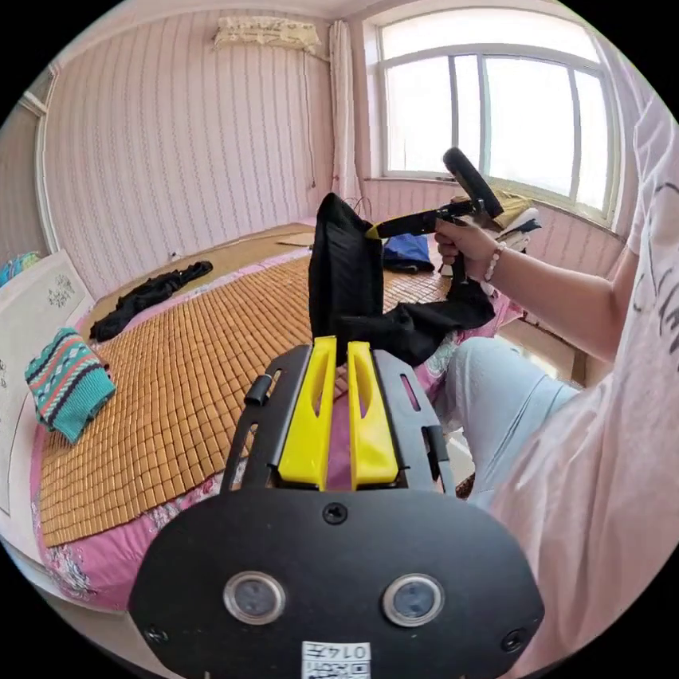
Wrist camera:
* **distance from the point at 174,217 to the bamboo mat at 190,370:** 140.6 centimetres.
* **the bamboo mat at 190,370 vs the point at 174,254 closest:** The bamboo mat at 190,370.
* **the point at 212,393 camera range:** 40.0 centimetres.
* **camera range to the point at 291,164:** 146.2 centimetres.
